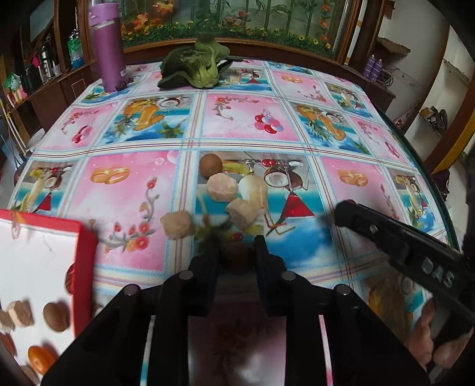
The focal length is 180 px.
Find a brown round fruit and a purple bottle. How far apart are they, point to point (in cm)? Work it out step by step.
Brown round fruit: at (210, 162), depth ≈ 15.7 cm
Purple bottle: at (367, 69), depth ≈ 84.2 cm
Offset in the image plane ≈ 136.5 cm
Depth offset = 84.2 − 15.7 = 68.5 cm
Distance = √(offset in the image plane² + depth offset²) = √(136.5² + 68.5²) = 152.7 cm
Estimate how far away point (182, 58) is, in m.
0.214
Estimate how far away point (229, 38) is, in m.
0.802
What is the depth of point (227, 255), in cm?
12.2
